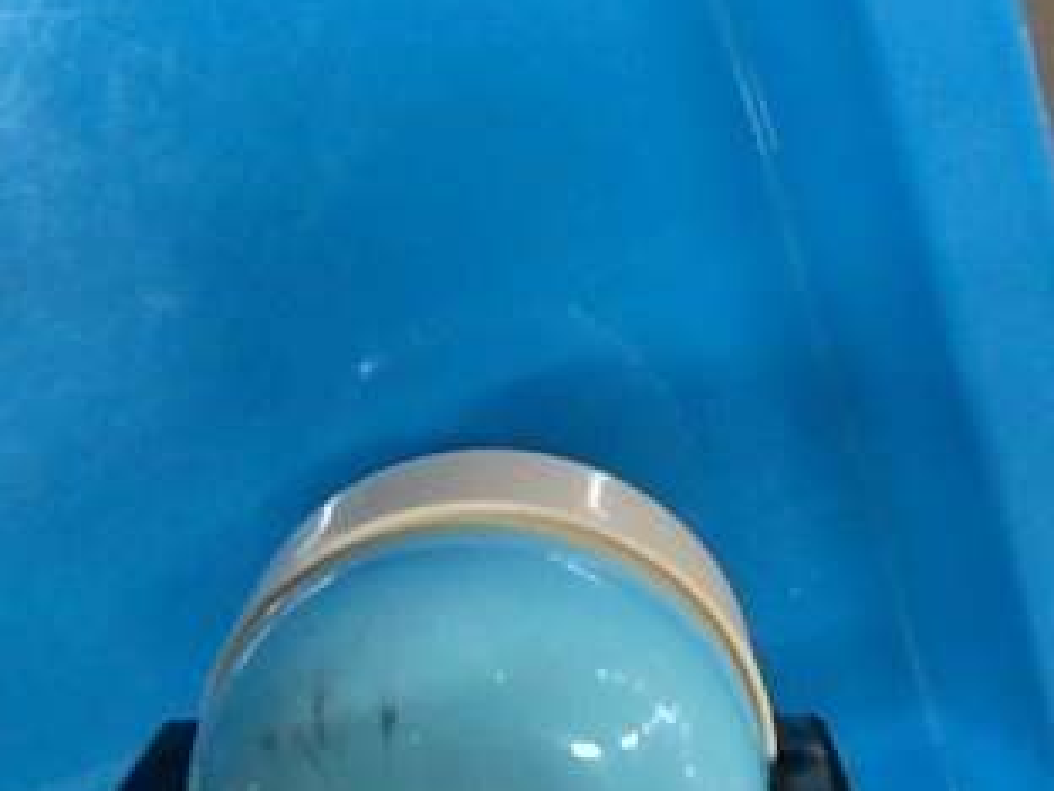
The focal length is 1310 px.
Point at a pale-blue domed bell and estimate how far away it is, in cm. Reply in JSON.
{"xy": [488, 782], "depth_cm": 11.3}
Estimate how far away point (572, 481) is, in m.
0.143
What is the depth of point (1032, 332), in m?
0.134
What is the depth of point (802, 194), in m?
0.154
